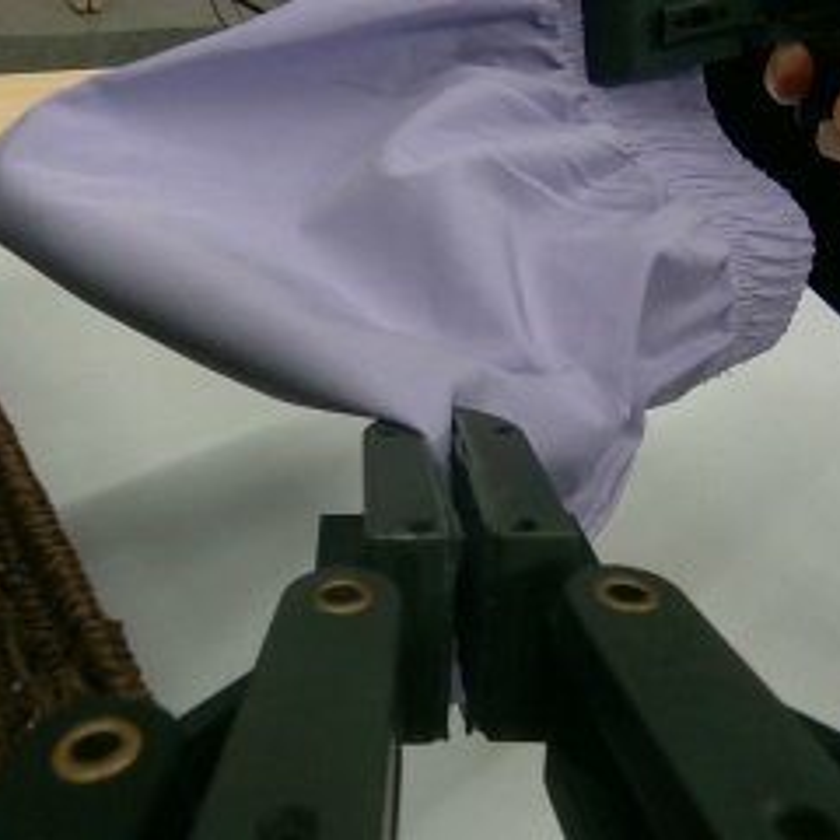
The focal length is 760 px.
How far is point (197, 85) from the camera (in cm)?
16.1
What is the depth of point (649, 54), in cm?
19.9
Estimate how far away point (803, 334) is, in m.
0.564
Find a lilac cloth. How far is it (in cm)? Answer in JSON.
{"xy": [418, 229], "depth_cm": 15.8}
